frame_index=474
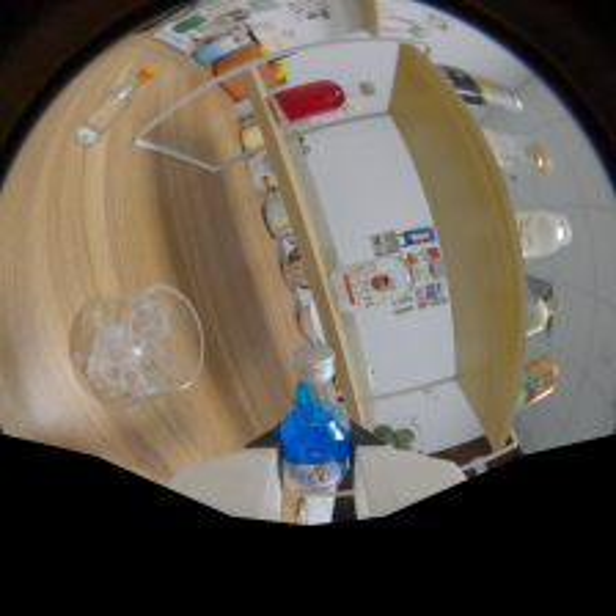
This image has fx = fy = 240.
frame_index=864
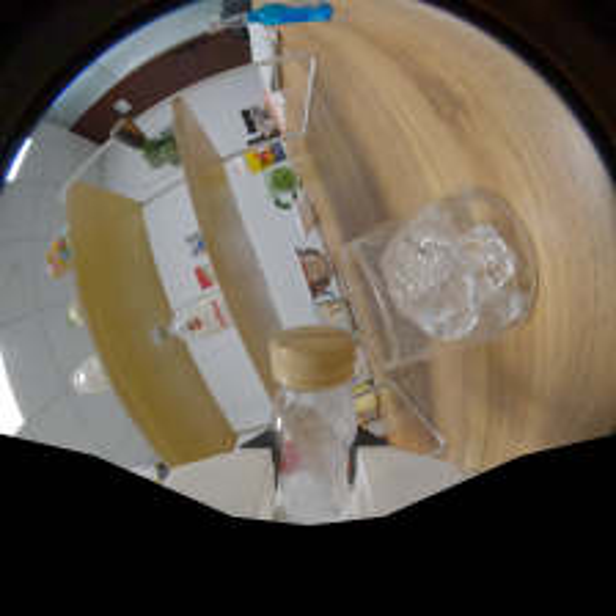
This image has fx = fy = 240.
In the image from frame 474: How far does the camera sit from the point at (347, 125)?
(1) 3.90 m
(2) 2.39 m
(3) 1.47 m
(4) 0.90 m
(3)
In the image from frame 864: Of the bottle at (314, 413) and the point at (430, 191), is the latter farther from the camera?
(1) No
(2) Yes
(2)
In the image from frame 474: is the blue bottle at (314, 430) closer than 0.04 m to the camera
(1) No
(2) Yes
(1)
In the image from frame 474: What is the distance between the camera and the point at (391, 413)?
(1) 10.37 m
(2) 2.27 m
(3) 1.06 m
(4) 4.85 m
(2)
